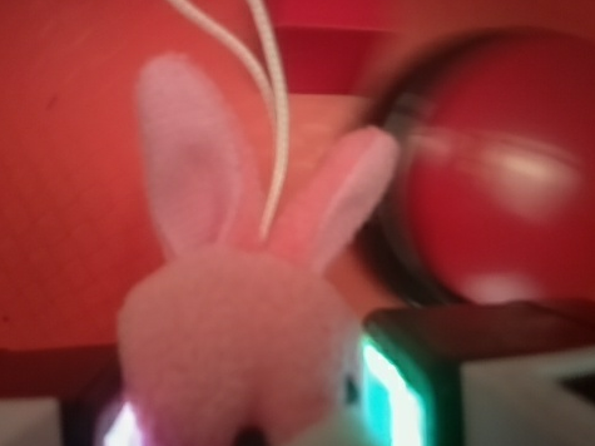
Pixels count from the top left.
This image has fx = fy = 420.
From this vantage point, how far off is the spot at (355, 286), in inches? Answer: Roughly 5 in.
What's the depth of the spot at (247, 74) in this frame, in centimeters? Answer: Roughly 12 cm.
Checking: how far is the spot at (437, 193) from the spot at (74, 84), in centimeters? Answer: Roughly 10 cm.
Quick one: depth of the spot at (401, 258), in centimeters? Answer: Roughly 10 cm.
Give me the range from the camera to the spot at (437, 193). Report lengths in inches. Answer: Roughly 4 in.
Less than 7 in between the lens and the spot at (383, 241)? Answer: Yes.
